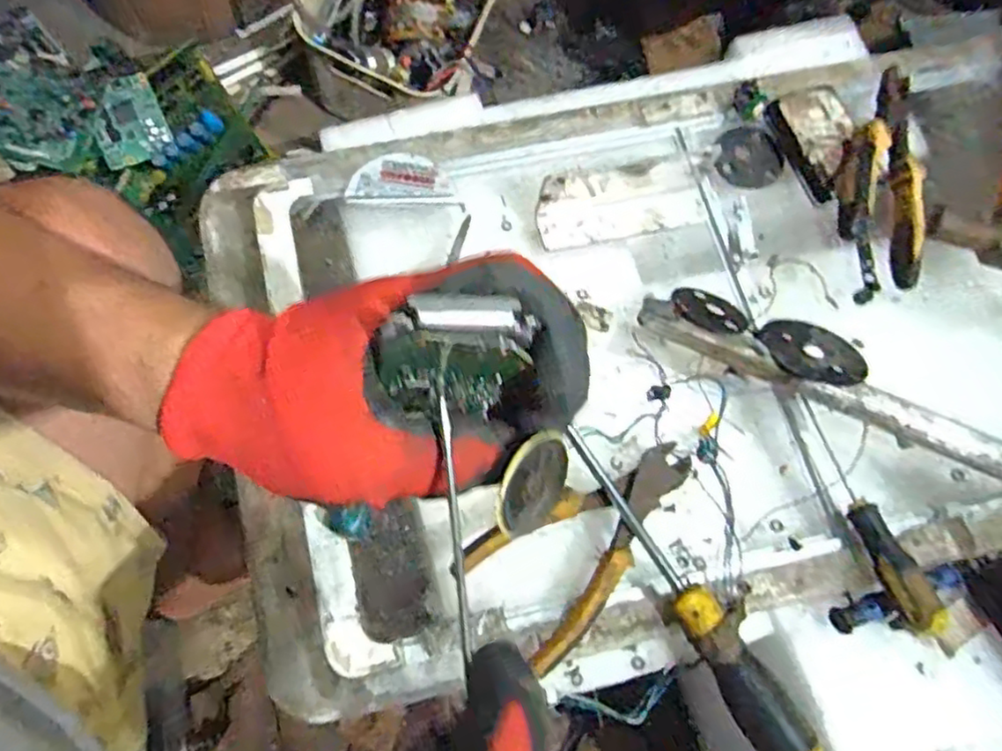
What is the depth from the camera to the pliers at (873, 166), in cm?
49.9
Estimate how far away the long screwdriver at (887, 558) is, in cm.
47.7
